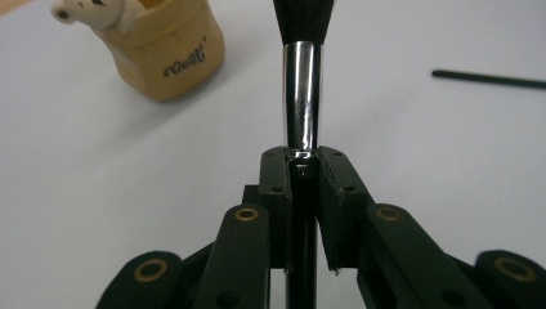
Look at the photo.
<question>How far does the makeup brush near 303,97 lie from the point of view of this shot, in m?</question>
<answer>~0.082 m.</answer>
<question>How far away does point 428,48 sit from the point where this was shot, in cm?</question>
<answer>~22.6 cm.</answer>
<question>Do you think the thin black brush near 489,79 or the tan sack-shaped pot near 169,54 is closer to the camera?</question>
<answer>The tan sack-shaped pot.</answer>
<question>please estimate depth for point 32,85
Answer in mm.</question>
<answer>~241 mm.</answer>
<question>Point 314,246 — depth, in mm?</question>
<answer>~91 mm.</answer>
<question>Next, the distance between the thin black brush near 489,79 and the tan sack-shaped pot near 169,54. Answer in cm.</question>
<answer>~23.5 cm.</answer>
